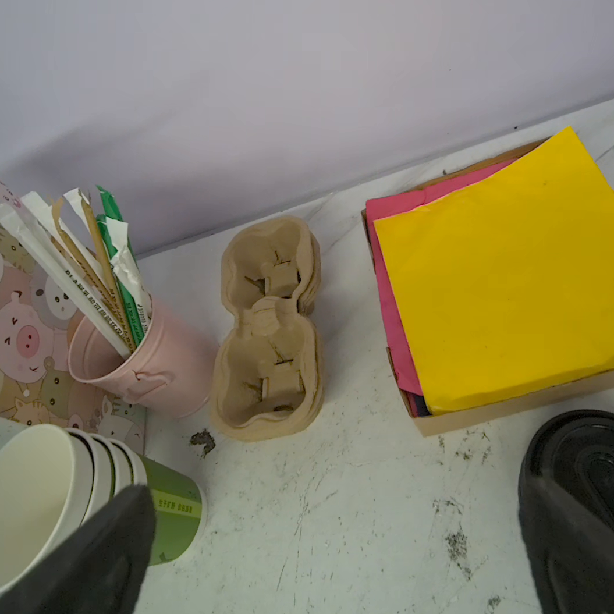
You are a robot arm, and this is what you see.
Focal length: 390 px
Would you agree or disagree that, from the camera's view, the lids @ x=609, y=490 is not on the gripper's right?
disagree
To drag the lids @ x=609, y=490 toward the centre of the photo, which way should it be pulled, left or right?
left
